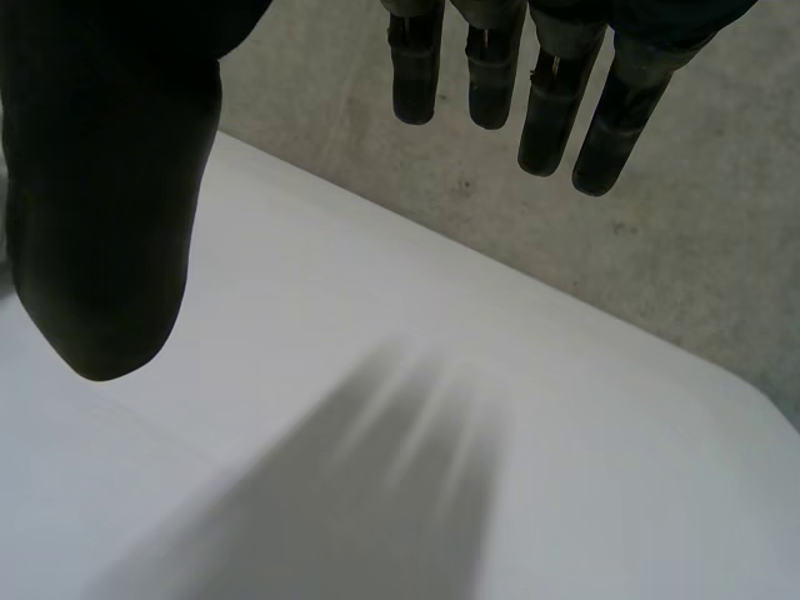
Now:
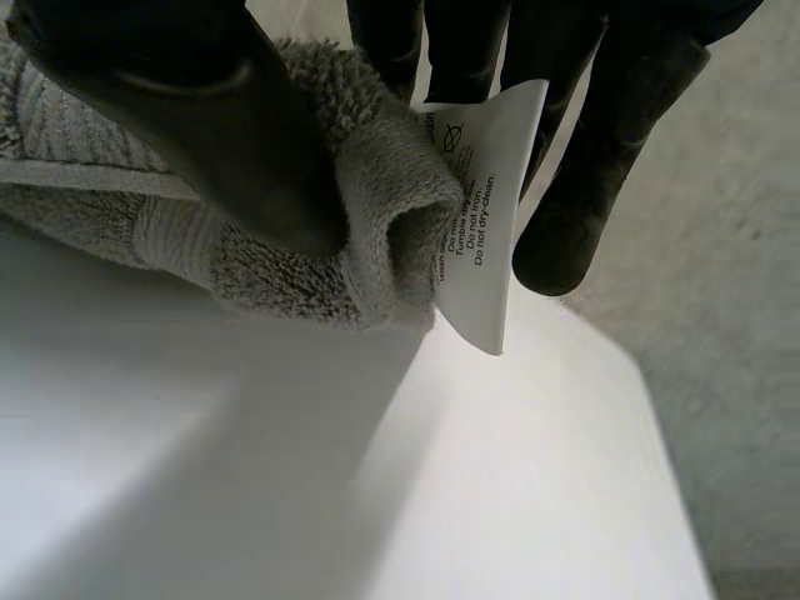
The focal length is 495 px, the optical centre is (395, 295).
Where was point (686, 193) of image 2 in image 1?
[775, 200]
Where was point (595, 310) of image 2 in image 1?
[698, 339]
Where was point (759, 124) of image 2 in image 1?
out of view
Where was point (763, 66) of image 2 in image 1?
out of view
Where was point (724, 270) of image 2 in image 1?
out of view
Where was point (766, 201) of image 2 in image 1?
out of view
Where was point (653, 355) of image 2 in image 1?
[774, 377]
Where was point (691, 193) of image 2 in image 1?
[781, 199]
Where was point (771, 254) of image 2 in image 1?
out of view
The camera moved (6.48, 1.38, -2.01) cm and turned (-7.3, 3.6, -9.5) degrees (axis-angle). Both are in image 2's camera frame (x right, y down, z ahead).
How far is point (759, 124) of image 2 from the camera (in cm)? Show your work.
In image 1: out of view, so can't triangulate
Depth ≈ 54.4 cm
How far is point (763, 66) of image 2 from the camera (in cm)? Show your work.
In image 1: out of view, so can't triangulate
Depth ≈ 52.7 cm
